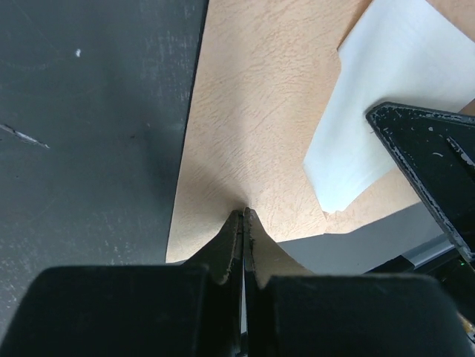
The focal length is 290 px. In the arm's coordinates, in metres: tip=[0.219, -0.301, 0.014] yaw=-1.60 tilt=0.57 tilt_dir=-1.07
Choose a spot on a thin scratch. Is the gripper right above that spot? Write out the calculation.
Thin scratch: pixel (4, 126)
Where the gripper would land: (240, 213)
Gap right in the image ~ -0.078 m
Gap up in the image ~ 0.066 m
Image right, in the arm's axes = (cos(yaw), sin(yaw)) = (cos(-1.60), sin(-1.60)) = (-0.029, -1.000)
Image up, in the arm's axes = (-sin(yaw), cos(yaw)) = (1.000, -0.029)
Move = gap right * image right + gap up * image up = -0.078 * (-0.029, -1.000) + 0.066 * (1.000, -0.029) = (0.068, 0.076) m
Target = tip + move = (0.219, -0.301) + (0.068, 0.076) = (0.287, -0.225) m
Length of the move = sqrt(0.068**2 + 0.076**2) = 0.102 m
Lined up (within 0.02 m)? 0.102 >= 0.02, so no
